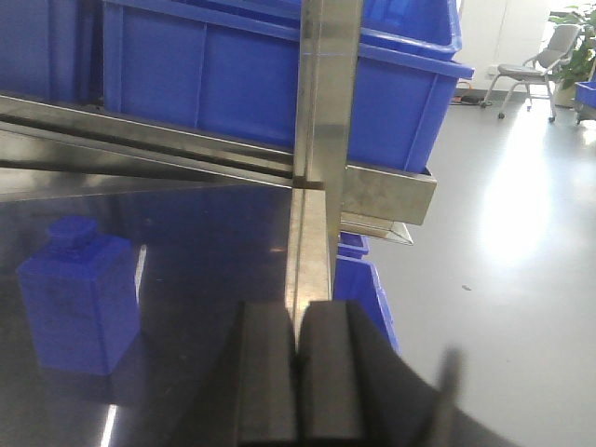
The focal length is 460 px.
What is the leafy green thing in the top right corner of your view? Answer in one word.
Plant
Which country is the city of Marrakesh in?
Morocco
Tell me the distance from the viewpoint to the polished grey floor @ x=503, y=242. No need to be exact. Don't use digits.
two hundred two centimetres
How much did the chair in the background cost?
I can't tell the chair's price from a photo.
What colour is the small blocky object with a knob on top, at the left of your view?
Blue
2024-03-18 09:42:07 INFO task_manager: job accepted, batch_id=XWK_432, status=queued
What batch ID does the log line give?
XWK_432
